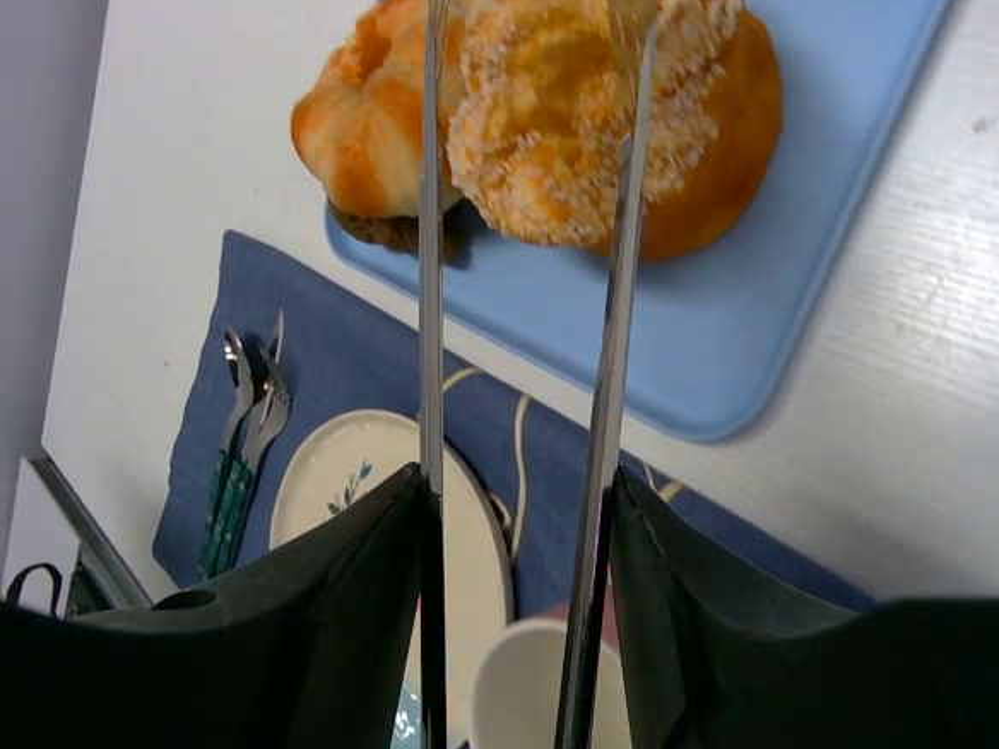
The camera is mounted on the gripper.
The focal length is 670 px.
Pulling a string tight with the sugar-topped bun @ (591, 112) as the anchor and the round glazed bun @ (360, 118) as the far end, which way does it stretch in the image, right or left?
Left.
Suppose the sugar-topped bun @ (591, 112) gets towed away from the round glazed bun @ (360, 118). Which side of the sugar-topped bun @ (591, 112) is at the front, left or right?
Right.
